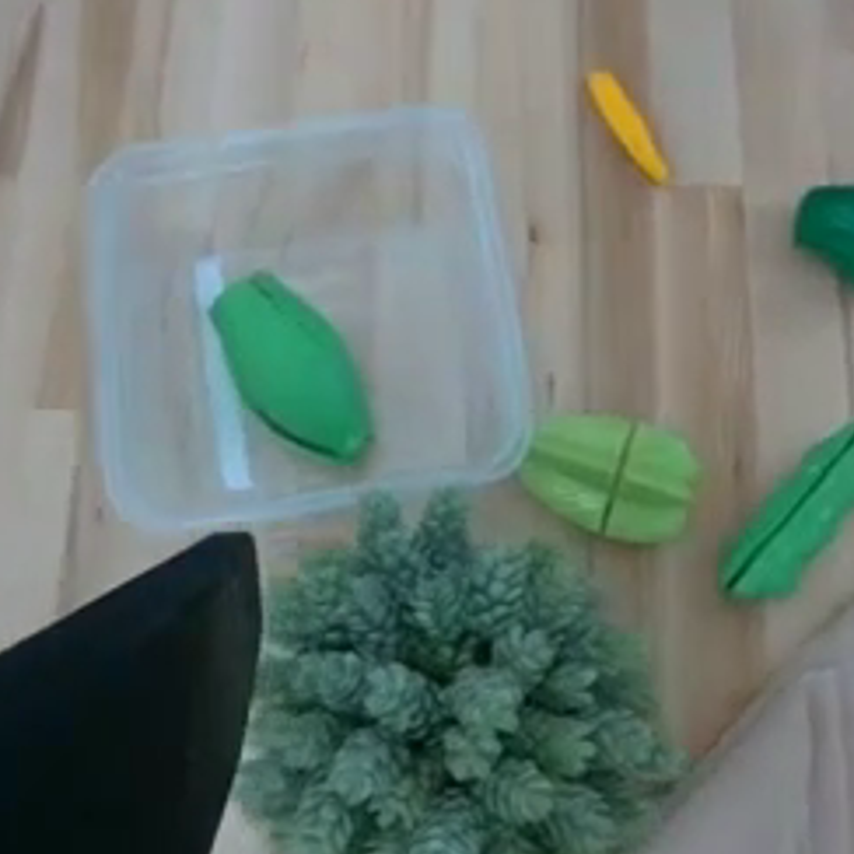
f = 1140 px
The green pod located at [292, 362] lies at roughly 47.4 centimeters from the camera.
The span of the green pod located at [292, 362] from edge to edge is 4.9 centimeters.
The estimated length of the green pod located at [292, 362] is 9.1 centimeters.
